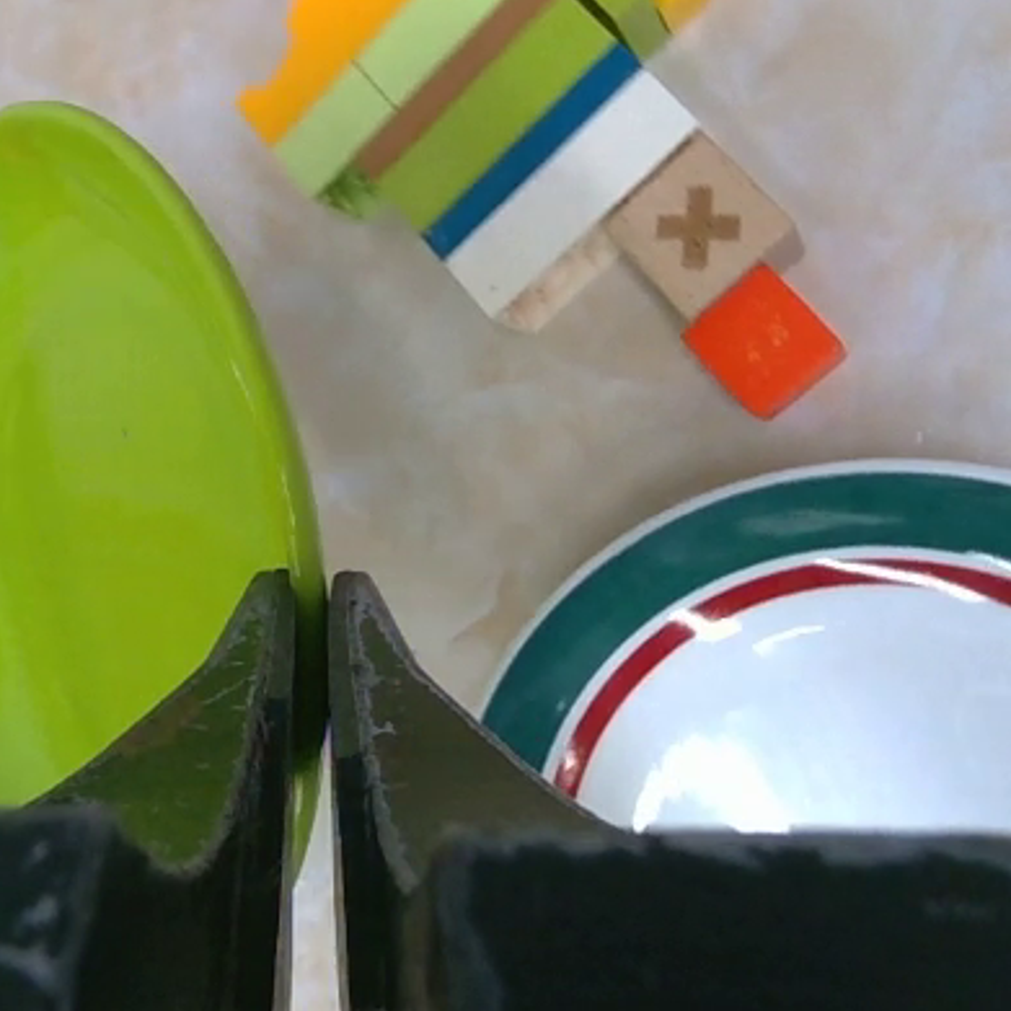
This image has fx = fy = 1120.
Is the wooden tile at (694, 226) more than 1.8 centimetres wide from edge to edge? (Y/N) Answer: Y.
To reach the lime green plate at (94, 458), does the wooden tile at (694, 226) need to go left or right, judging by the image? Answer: Left.
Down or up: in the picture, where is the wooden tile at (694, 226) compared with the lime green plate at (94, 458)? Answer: Up.
